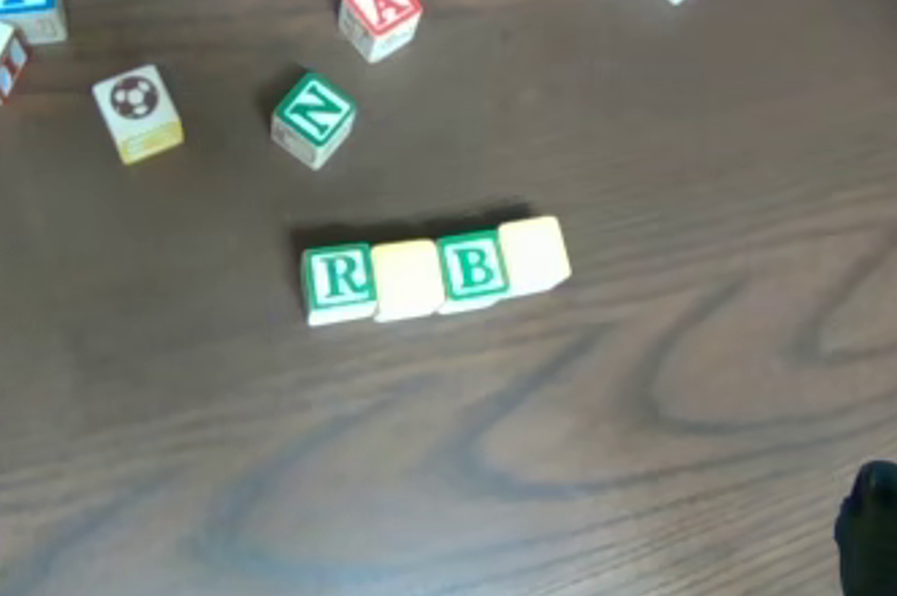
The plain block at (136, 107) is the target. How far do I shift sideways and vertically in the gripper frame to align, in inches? Left by 4.8 inches / down by 2.5 inches
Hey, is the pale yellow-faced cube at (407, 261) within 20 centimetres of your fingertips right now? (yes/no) No
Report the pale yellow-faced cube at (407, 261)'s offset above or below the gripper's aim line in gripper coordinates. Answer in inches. Down by 5.0 inches
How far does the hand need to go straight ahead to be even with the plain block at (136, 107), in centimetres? 30.7 centimetres
